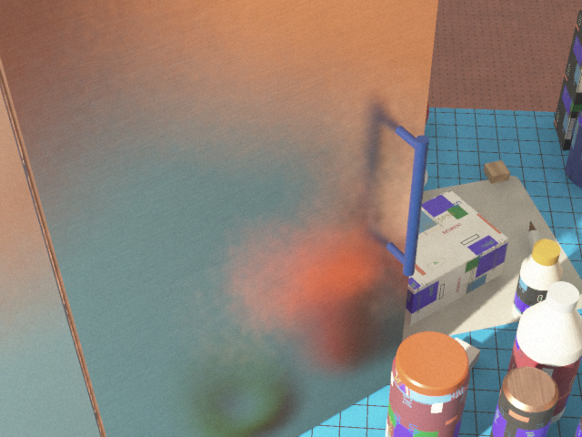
please estimate depth for the box at pixel (451, 255)

43.9 inches

How far away does the bottle at pixel (552, 340) sit from the point where this was shot?

36.5 inches

What's the 3D distance the block at pixel (496, 171) to the box at pixel (451, 255)?

9.1 inches

Give me the depth of point (579, 390).

41.4 inches

